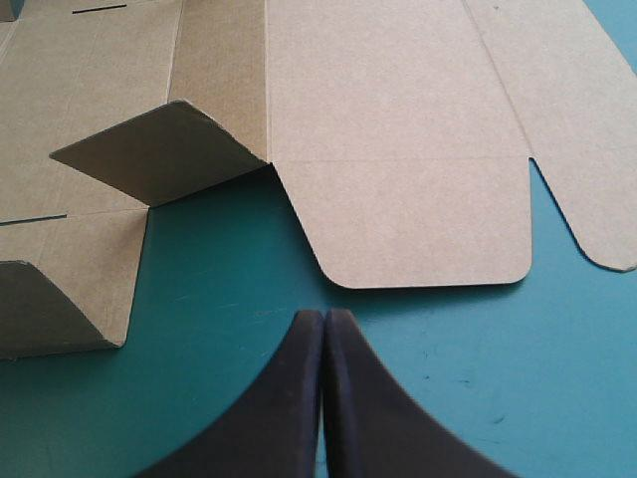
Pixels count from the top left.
Pixel x=174, y=150 is how far from the camera? Round it. Spell it out.
thirty centimetres
Pixel x=505, y=164 is how far from the camera? Round it. Spell it out.
thirty-four centimetres
Pixel x=464, y=182 is how far from the camera? Round it. Spell it out.
thirty-four centimetres
Pixel x=370, y=338 is how far from the camera? Round it. Spell it out.
twenty-eight centimetres
Pixel x=268, y=157 is how far from the camera? Round it. Spell it out.
thirty-six centimetres
Pixel x=320, y=404 is how far from the camera? Round it. Spell it out.
eleven centimetres
Range to pixel x=240, y=312? Round it. Spell it out.
thirty centimetres
Could you tell me how far apart pixel x=268, y=157 and pixel x=505, y=164 really are? Round it. Spell it out.
seventeen centimetres
